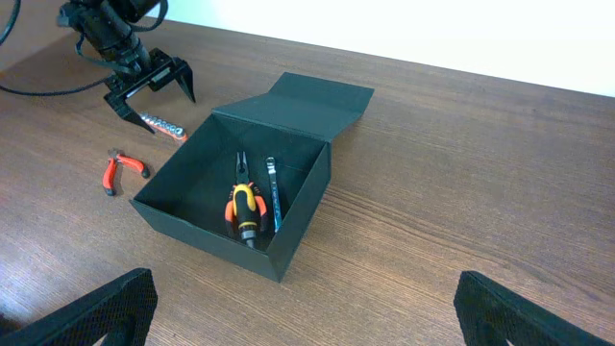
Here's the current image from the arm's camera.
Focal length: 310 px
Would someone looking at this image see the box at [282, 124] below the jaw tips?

No

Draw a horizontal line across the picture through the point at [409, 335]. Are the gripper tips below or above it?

Above

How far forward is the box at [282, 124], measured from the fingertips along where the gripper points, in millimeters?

374 millimeters

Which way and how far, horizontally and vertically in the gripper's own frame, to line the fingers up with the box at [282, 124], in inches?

Left 1.4 inches; down 2.2 inches

